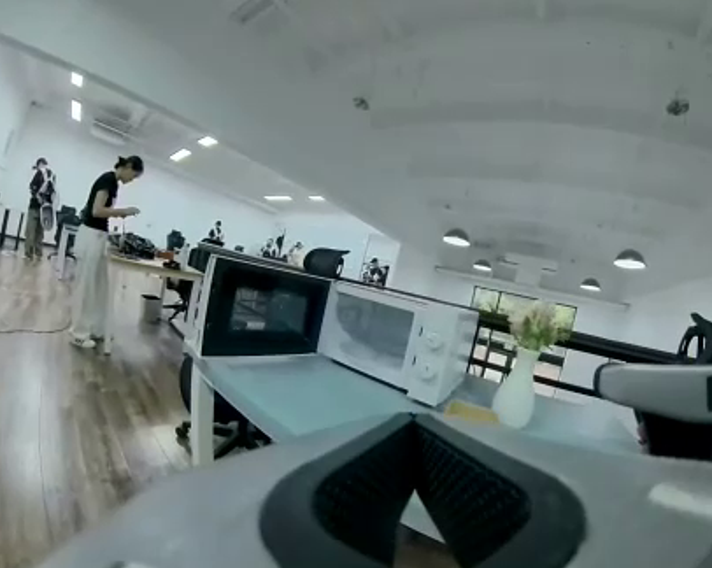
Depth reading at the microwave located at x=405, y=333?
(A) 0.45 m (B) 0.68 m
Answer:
(B) 0.68 m
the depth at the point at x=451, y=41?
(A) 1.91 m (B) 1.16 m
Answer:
(A) 1.91 m
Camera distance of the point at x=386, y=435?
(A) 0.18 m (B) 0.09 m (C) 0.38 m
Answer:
(B) 0.09 m
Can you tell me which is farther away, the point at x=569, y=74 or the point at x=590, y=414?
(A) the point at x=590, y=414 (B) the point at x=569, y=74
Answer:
(B) the point at x=569, y=74
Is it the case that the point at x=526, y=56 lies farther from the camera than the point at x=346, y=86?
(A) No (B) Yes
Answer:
(A) No
